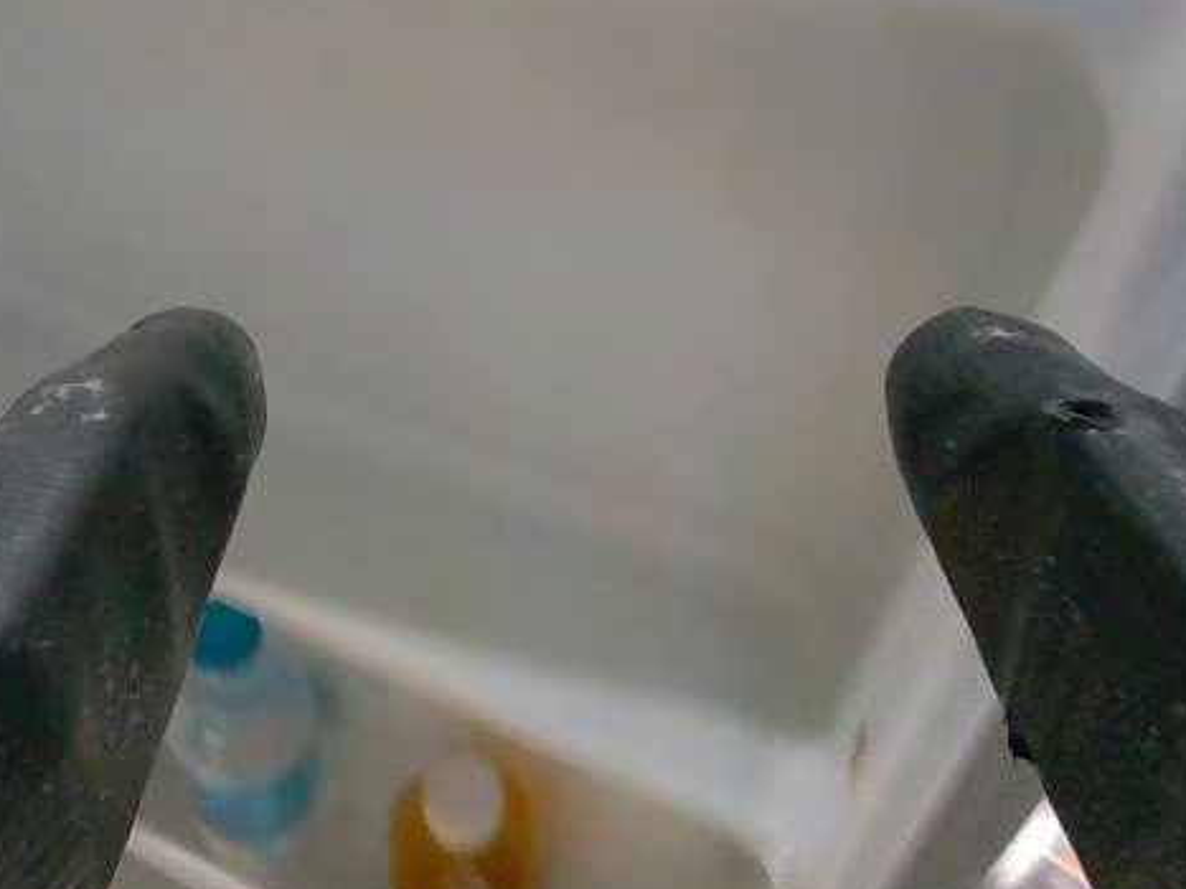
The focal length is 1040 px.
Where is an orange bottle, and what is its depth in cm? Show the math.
Pixel: (463, 821)
Edge pixels: (392, 838), (537, 838)
Span in the image = 537 - 392 = 145 px
Real span: about 5.6 cm
Depth = focal length * real span / span in the image = 1040 * 5.6 / 145 = 40.2 cm
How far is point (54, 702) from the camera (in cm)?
6.0
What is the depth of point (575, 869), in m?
0.39
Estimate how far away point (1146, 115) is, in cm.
14.2
